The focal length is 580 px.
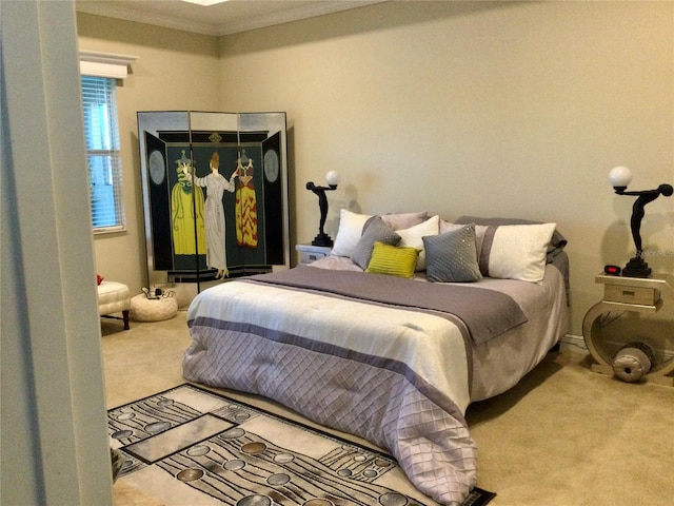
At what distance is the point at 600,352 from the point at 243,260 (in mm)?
3245

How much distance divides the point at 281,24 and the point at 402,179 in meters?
1.98

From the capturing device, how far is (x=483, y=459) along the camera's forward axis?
266 centimetres

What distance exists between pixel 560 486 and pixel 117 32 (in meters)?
5.00

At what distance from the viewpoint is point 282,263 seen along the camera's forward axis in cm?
559

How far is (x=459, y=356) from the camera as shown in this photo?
2740 millimetres

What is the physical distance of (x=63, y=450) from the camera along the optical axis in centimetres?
56

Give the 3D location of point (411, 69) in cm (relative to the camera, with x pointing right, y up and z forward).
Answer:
(61, 150, 470)

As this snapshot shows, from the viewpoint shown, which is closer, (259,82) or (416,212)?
(416,212)

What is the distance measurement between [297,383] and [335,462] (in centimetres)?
54

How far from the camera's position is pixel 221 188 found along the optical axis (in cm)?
538

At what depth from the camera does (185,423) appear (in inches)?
121

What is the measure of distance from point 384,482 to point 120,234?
12.6 feet

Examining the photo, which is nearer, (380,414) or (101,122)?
(380,414)

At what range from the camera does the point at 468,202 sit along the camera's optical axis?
178 inches

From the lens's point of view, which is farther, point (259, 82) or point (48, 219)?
point (259, 82)

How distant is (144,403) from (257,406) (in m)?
0.67

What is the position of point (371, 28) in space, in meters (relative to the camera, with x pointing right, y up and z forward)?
(0.29, 1.89, 4.87)

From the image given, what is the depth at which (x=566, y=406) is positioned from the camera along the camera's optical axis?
3.23m

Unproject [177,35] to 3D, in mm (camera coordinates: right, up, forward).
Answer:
(-1568, 2137, 5652)

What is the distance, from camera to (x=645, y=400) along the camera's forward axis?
3.27m

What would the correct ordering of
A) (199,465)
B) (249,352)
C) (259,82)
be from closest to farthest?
(199,465) → (249,352) → (259,82)

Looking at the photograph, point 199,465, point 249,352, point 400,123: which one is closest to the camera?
point 199,465
